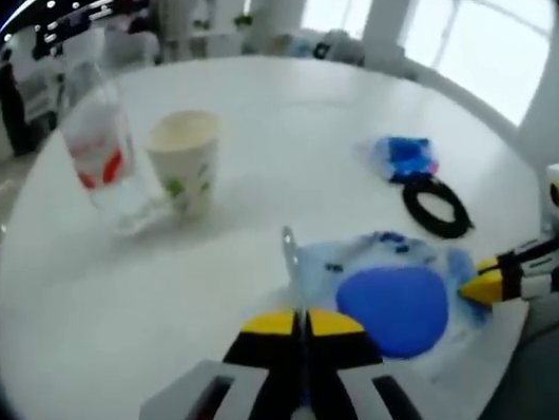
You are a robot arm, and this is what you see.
Of the point at (336, 193) and the point at (307, 148), the more distant from the viewpoint is the point at (307, 148).
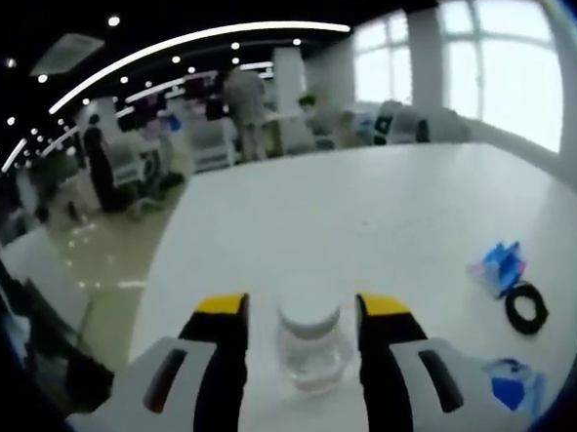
Of the point at (310, 183) and the point at (413, 113), the more distant from the viewpoint is the point at (413, 113).
